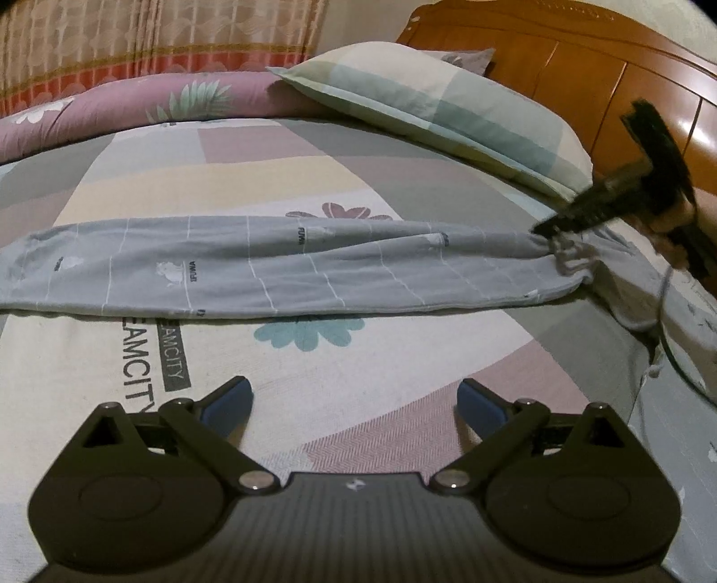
- What's the distance from my viewpoint to the spot at (543, 86)? Measure in mm. A rough figure will do.
- It's roughly 755 mm from the lens.
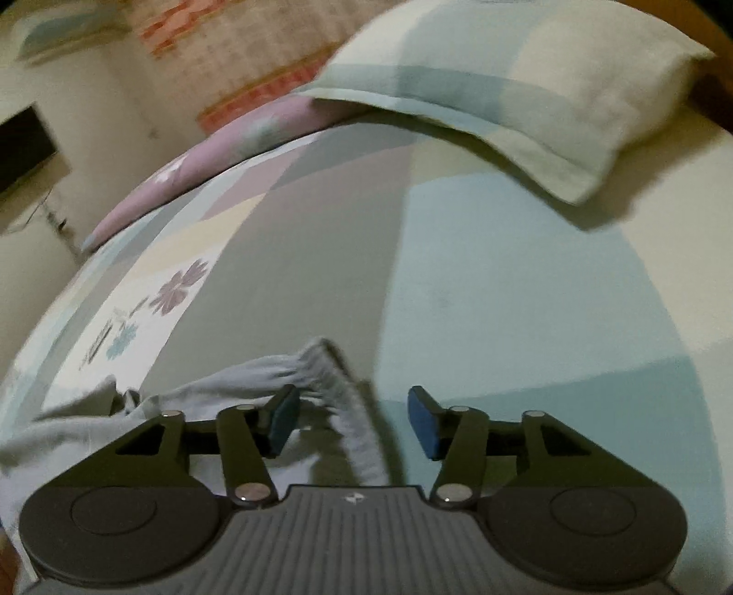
- What's the distance from my viewpoint to the spot at (484, 402)? Measure in mm. A rough figure will do.
- It's roughly 149 mm from the lens.
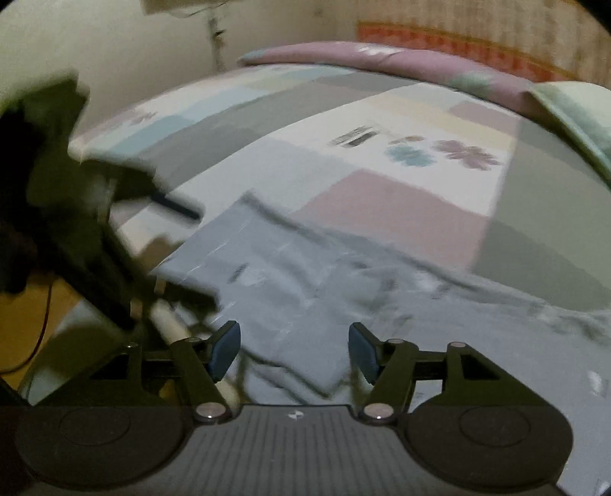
- What's the distance from my viewpoint to the spot at (260, 336)? Measure in mm. A rough figure will do.
- It's roughly 186 mm from the lens.
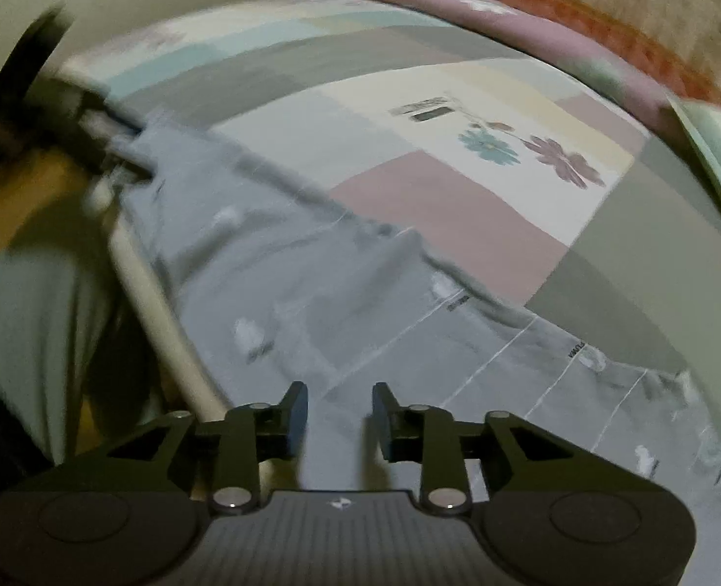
- What's the distance from my viewpoint to the spot at (577, 387)? Measure in mm. A rough figure will do.
- It's roughly 201 mm from the lens.
